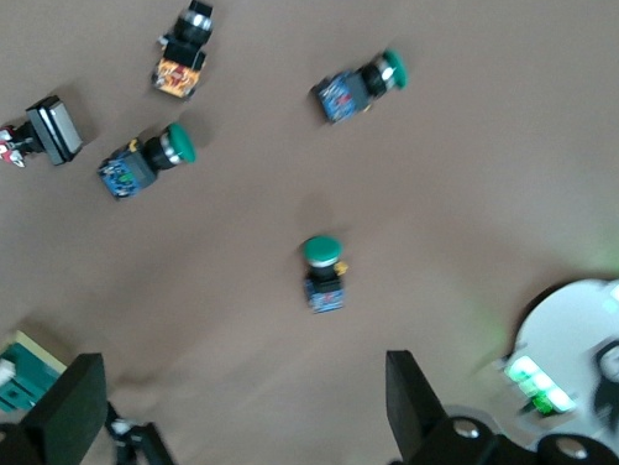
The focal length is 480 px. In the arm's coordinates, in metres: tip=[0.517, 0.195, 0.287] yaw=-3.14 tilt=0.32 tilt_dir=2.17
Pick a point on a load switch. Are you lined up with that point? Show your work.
Load switch: at (15, 374)
Going straight down, the gripper lands at: (200, 133)
Offset right in the image ≈ -0.185 m
Offset up in the image ≈ -0.205 m
Image right, in the arm's axes = (cos(yaw), sin(yaw)) = (cos(-3.14), sin(-3.14)) = (-1.000, -0.002)
Image up, in the arm's axes = (-sin(yaw), cos(yaw)) = (0.002, -1.000)
Move = offset right × image right + offset up × image up = -0.185 × (-1.000, -0.002) + (-0.205) × (0.002, -1.000) = (0.185, 0.205) m
Target = tip + move = (0.517, 0.195) + (0.185, 0.205) = (0.702, 0.400) m
Length of the move = √(0.185² + 0.205²) = 0.276 m
Lined up (within 0.02 m)? 0.276 ≥ 0.02, so no
